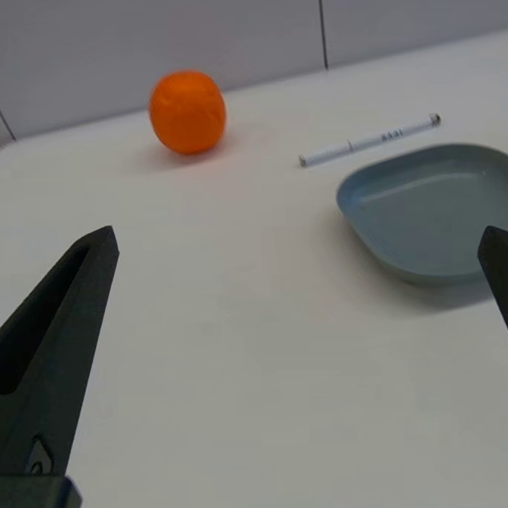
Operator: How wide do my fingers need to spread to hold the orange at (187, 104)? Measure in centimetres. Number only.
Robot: 7.1
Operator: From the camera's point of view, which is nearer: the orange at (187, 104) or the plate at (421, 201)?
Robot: plate
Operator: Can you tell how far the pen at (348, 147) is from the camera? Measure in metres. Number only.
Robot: 0.430
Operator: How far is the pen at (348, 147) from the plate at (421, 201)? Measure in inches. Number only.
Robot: 4.2
